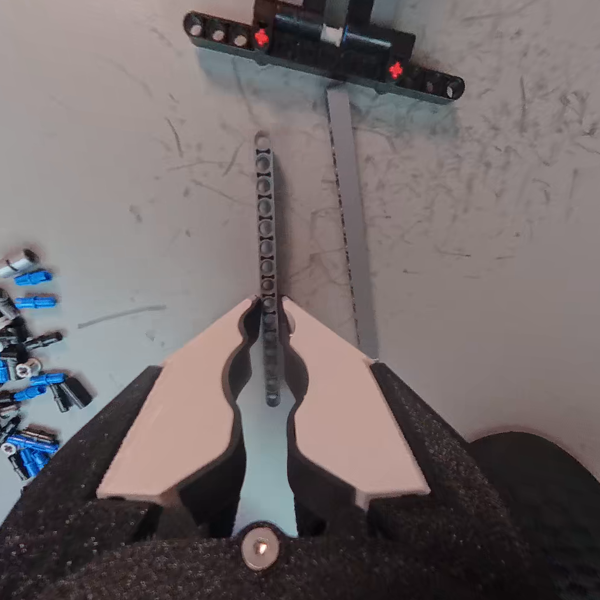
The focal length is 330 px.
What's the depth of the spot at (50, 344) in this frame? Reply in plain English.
From the viewpoint of this photo, the spot at (50, 344) is 150 mm away.
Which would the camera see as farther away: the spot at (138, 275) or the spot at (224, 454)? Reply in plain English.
Of the pair the spot at (138, 275) and the spot at (224, 454), the one farther out is the spot at (138, 275).
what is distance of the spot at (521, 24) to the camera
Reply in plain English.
The spot at (521, 24) appears at a camera distance of 146 mm.
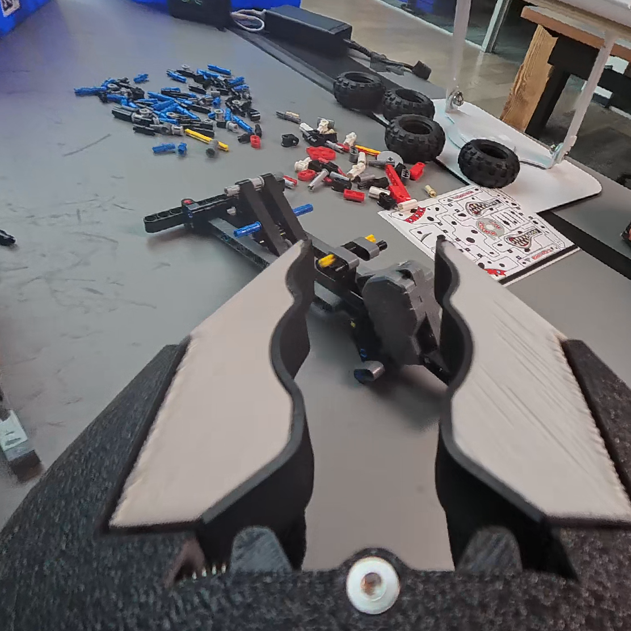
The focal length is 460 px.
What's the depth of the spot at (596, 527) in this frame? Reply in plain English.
From the viewpoint of this photo, the spot at (596, 527) is 59 mm away.
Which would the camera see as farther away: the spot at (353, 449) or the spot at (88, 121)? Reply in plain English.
Of the pair the spot at (353, 449) and the spot at (88, 121), the one farther out is the spot at (88, 121).
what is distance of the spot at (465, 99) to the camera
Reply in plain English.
The spot at (465, 99) appears at a camera distance of 2607 mm.
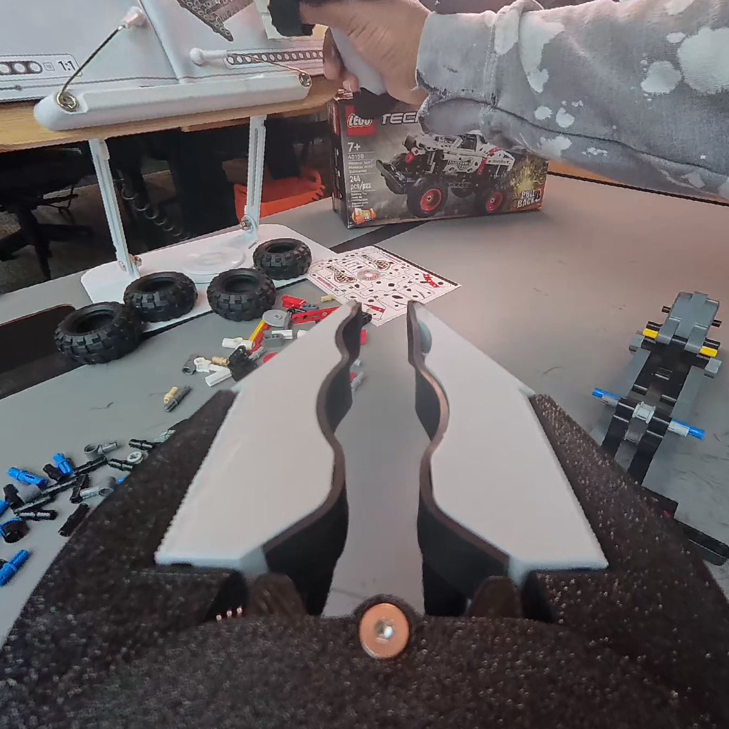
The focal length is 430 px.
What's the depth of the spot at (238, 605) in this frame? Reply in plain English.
From the viewpoint of this photo, the spot at (238, 605) is 64 mm away.
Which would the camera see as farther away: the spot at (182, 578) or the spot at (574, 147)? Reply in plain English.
Of the pair the spot at (182, 578) and the spot at (574, 147), the one farther out is the spot at (574, 147).
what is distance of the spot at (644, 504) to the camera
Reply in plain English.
The spot at (644, 504) appears at a camera distance of 70 mm.
